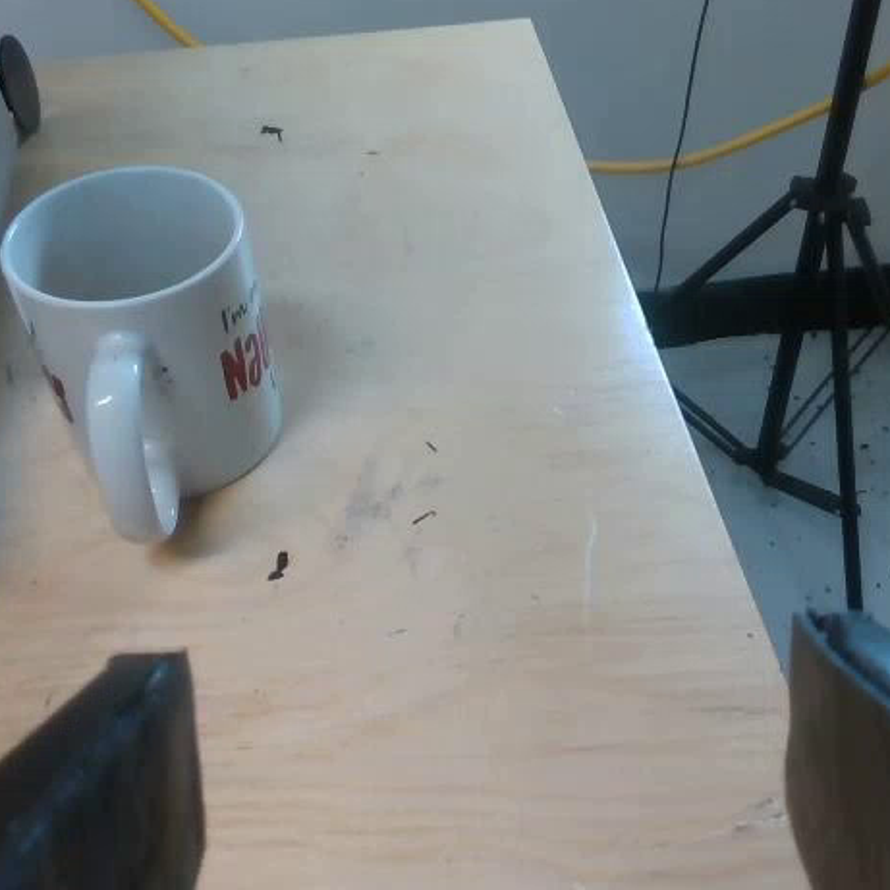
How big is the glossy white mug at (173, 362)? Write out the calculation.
Real size ≈ 12.4 cm
Endpoints: (91, 172), (227, 486)
Apparent size = sqrt((227 - 91)^2 + (486 - 172)^2) = 342 px
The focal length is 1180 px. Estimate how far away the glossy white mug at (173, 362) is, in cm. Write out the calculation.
Depth = focal length * real size / apparent size = 1180 * 12.4 / 342 = 42.8 cm
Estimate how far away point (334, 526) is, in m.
0.436
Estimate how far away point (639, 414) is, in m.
0.473
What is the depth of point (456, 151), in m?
0.613
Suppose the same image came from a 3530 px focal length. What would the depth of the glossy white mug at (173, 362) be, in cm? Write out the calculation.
Depth = focal length * real size / apparent size = 3530 * 12.4 / 342 = 128.0 cm
